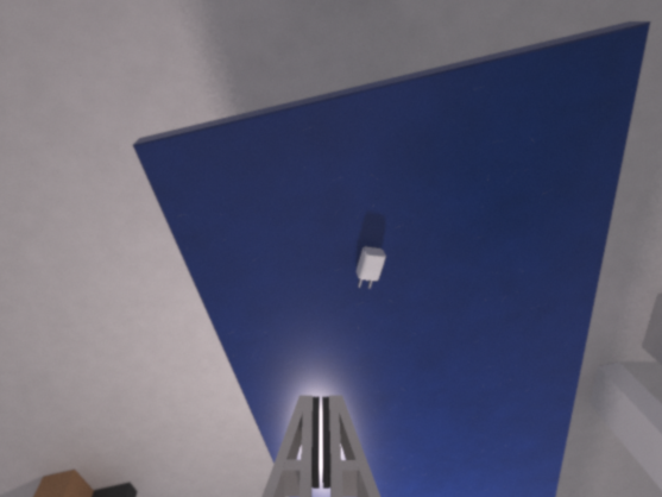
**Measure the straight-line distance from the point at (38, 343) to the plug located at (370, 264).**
Just about 1.56 metres.

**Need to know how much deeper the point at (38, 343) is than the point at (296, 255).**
by 1.00 metres

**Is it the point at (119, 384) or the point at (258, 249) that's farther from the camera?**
It would be the point at (119, 384).

